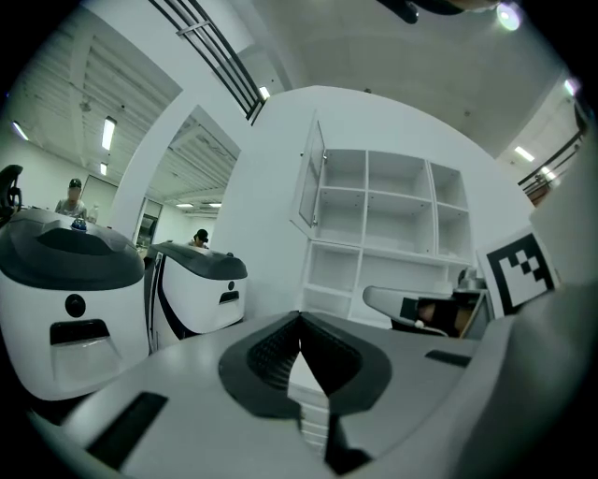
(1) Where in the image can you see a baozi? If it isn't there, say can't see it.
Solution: can't see it
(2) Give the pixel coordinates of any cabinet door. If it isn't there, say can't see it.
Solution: <311, 182>
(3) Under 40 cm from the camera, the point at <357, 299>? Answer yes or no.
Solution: no
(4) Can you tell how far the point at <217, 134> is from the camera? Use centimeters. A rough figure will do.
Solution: 131
